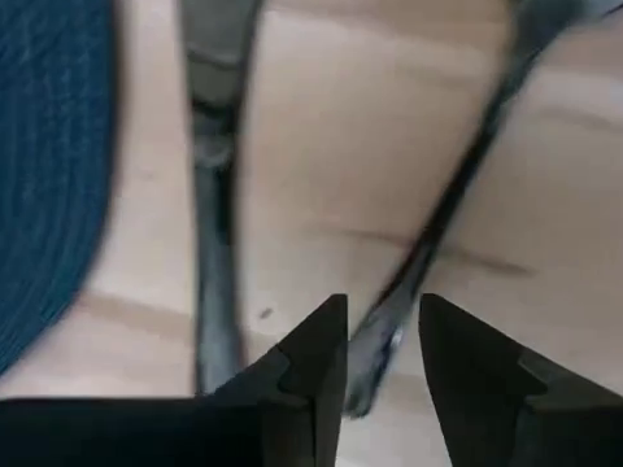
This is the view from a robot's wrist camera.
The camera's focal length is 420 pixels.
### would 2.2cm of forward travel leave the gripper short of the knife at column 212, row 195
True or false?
False

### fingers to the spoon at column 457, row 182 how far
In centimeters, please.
Roughly 3.7cm

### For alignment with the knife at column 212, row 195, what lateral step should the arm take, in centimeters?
Left: 4.5cm

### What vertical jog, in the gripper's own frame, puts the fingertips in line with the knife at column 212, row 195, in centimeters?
Up: 2.7cm

